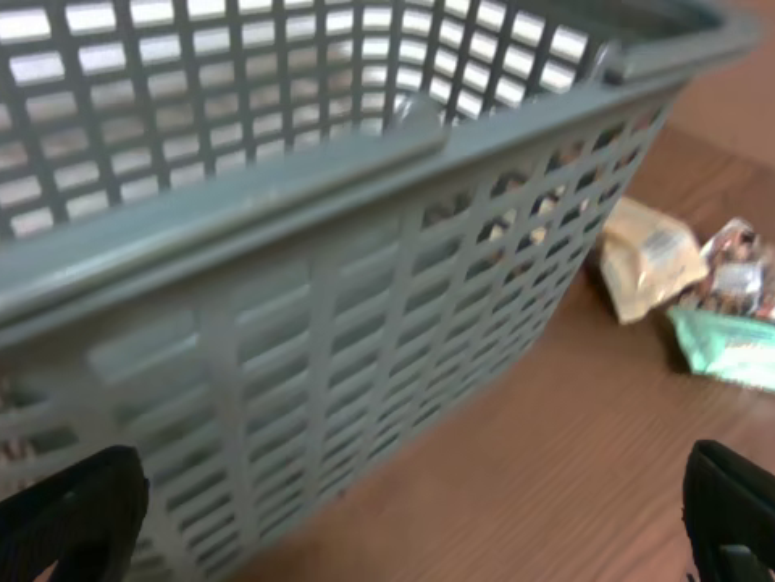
(1) Determine the left-right offset of the teal packet from the fingertips.
Solution: 29.2 cm right, approximately.
(2) what's the forward distance to the teal packet from the fingertips along the gripper's axis
Solution: Looks like 29.9 cm.
